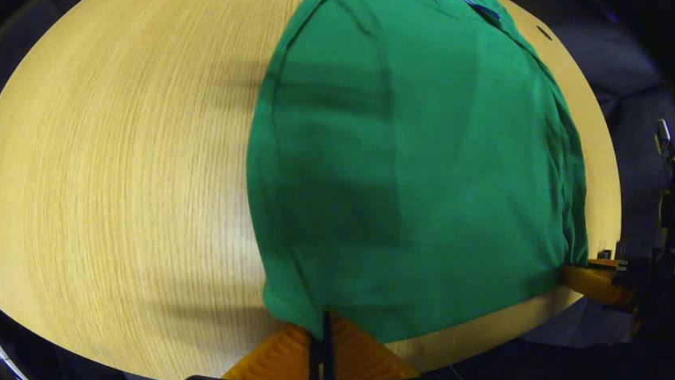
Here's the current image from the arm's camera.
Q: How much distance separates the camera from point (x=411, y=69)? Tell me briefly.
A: Point (x=411, y=69) appears at a camera distance of 17.9 centimeters.
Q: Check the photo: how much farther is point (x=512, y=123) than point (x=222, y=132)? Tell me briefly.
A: The camera's distance to point (x=512, y=123) is greater than its distance to point (x=222, y=132) by 5.5 centimeters.
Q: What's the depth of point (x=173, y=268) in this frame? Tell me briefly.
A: Relative to the camera, point (x=173, y=268) sits at a depth of 12.6 centimeters.
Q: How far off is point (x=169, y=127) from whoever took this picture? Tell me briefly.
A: In this image, the depth of point (x=169, y=127) is roughly 13.7 centimeters.
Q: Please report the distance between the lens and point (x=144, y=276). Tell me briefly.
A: The camera sees point (x=144, y=276) at a depth of 12.0 centimeters.
